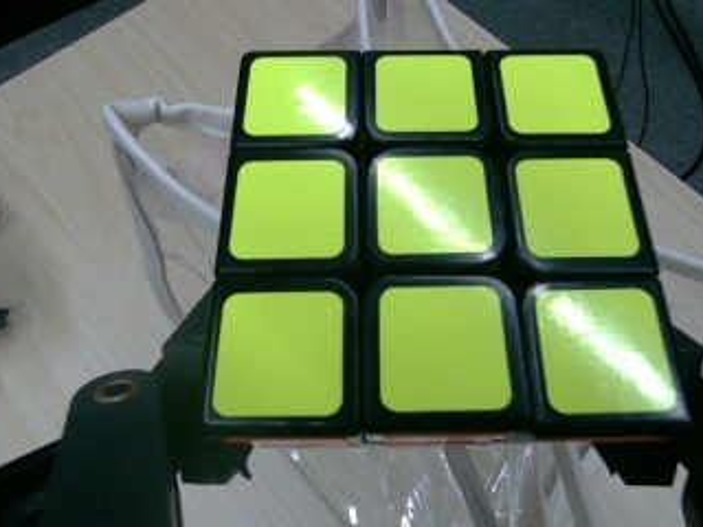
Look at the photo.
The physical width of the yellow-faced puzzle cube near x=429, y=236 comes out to 66mm.
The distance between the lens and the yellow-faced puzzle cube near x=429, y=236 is 74mm.
